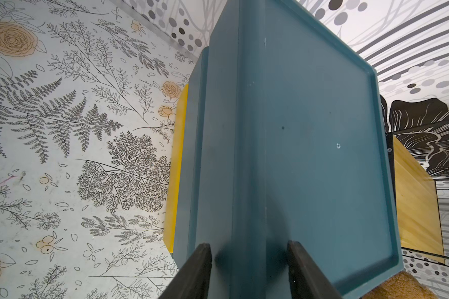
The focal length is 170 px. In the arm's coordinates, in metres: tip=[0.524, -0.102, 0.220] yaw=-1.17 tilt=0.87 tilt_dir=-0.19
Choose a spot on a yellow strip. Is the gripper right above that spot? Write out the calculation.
Yellow strip: pixel (172, 197)
Going straight down, the gripper lands at: (245, 249)
Offset right in the image ≈ -0.011 m
Offset up in the image ≈ 0.024 m
Image right, in the arm's axes = (cos(yaw), sin(yaw)) = (cos(-1.17), sin(-1.17)) = (0.390, -0.921)
Image up, in the arm's axes = (-sin(yaw), cos(yaw)) = (0.921, 0.390)
Move = offset right × image right + offset up × image up = -0.011 × (0.390, -0.921) + 0.024 × (0.921, 0.390) = (0.018, 0.019) m
Goal = tip + move = (0.524, -0.102) + (0.018, 0.019) = (0.542, -0.083) m
Distance to move = √(0.018² + 0.019²) = 0.026 m
Lined up (within 0.02 m)? 0.026 ≥ 0.02, so no
